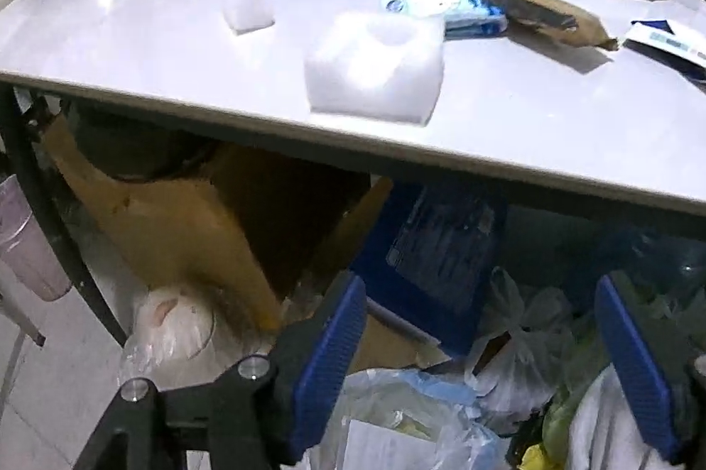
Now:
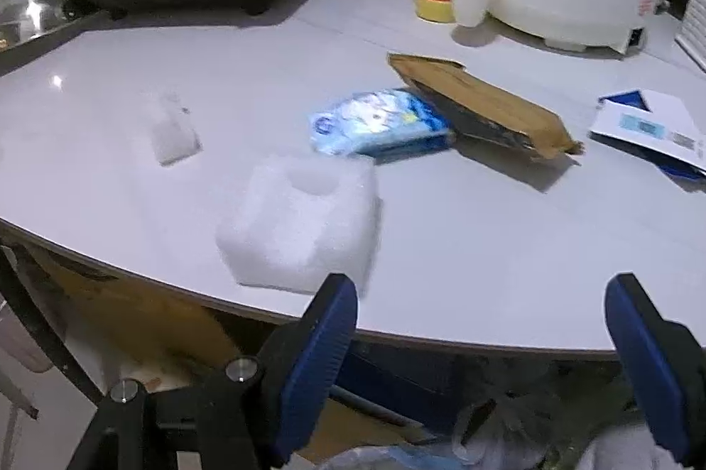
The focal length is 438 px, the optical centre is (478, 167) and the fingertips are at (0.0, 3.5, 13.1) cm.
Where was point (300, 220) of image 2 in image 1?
[376, 59]
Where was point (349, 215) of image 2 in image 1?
[420, 59]
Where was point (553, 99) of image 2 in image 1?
[593, 10]
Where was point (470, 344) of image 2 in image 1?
[525, 170]
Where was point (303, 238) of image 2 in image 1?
[378, 71]
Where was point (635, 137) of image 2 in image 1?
[663, 46]
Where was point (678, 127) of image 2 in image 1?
[701, 49]
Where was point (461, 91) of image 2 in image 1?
out of view
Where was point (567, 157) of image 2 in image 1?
[603, 54]
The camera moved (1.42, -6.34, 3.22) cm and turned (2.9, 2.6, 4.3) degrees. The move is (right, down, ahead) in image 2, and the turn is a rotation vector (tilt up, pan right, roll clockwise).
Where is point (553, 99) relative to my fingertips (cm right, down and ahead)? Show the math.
Match in image 1: (593, 10)
Lens distortion: too large to triangulate
Estimated depth ≈ 32.4 cm
Right of the camera = (x - centre x) × depth / focal length = (553 - 478) × 32.4 / 438 = 5.5 cm
Down from the camera = (y - centre y) × depth / focal length = (99 - 167) × 32.4 / 438 = -5.0 cm
From the fingertips = (right, down, depth) - fingertips = (5.5, -5.0, 32.4) - (0.0, 3.5, 13.1) = (5.5, -8.5, 19.3) cm
Between the fingers? no
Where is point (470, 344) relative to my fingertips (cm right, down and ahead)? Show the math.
Match in image 1: (525, 170)
Lens distortion: too large to triangulate
Estimated depth ≈ 17.0 cm
Right of the camera ≈ -0.3 cm
Down from the camera ≈ 7.3 cm
From the fingertips = (right, down, depth) - fingertips = (-0.3, 7.3, 17.0) - (0.0, 3.5, 13.1) = (-0.3, 3.8, 3.9) cm
Between the fingers? no
